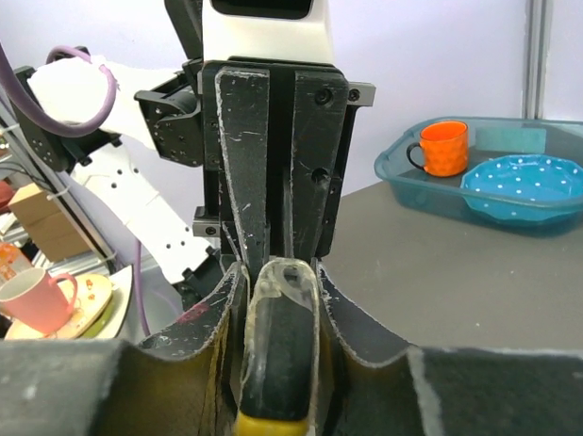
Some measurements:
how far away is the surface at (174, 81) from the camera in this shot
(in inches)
12.0
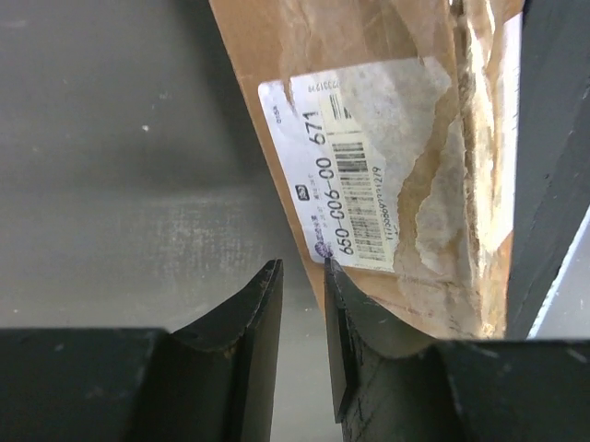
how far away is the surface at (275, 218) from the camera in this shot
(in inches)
7.7
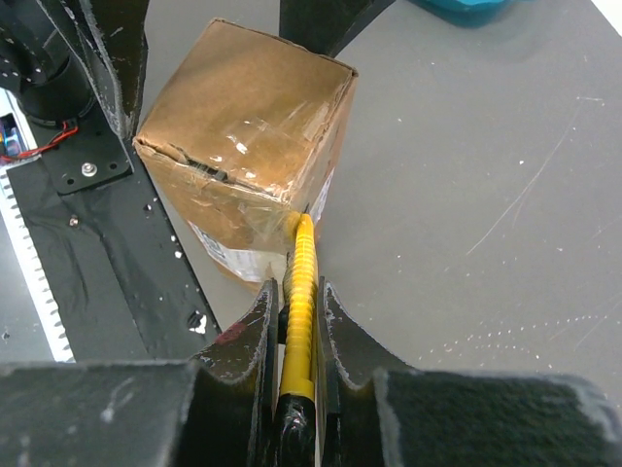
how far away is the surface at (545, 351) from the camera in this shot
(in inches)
15.6
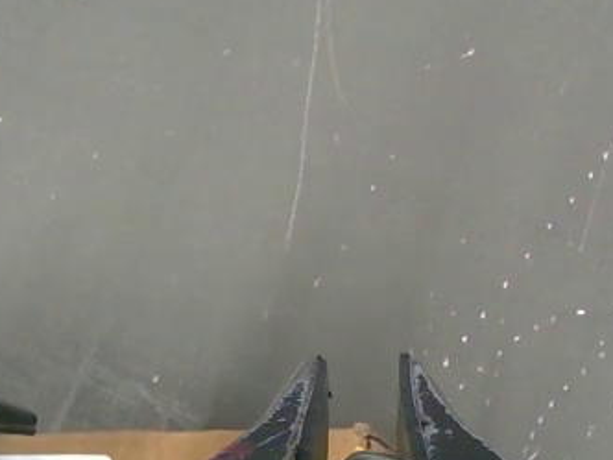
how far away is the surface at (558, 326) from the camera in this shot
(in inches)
10.6
